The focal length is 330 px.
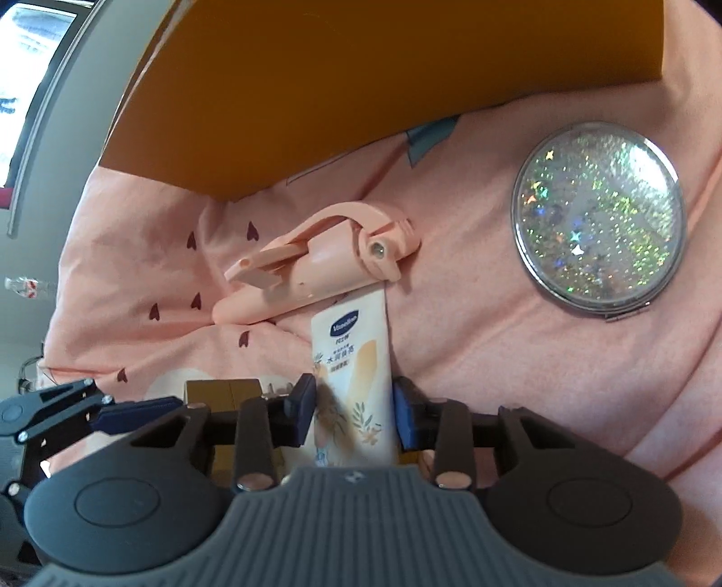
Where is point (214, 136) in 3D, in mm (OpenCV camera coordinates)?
(-78, -92, 157)

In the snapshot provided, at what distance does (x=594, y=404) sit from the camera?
0.279 ft

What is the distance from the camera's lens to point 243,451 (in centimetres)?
6.7

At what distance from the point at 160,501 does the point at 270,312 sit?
0.16 m

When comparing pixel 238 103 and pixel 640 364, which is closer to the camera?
pixel 640 364

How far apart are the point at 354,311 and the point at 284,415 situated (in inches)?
2.80

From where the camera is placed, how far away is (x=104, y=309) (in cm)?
23.9

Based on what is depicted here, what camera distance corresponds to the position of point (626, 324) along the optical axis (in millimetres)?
84

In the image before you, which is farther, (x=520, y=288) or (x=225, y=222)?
(x=225, y=222)

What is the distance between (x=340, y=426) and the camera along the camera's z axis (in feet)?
0.45

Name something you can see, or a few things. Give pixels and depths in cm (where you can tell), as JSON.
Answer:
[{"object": "glitter compact mirror", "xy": [598, 217]}, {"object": "pink selfie stick", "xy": [324, 267], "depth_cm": 15.9}, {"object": "pink bedspread", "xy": [519, 325], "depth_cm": 11.1}, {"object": "white hand-cream tube", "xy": [354, 361], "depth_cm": 14.7}]

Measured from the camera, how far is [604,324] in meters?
0.09

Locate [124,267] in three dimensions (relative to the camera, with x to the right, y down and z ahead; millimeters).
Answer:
(-200, -33, 242)

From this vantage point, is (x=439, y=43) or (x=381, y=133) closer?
(x=439, y=43)

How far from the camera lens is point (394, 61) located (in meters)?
0.10

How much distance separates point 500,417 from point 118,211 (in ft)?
0.99

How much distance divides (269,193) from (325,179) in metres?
0.05

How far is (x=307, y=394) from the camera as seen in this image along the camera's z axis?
116 millimetres
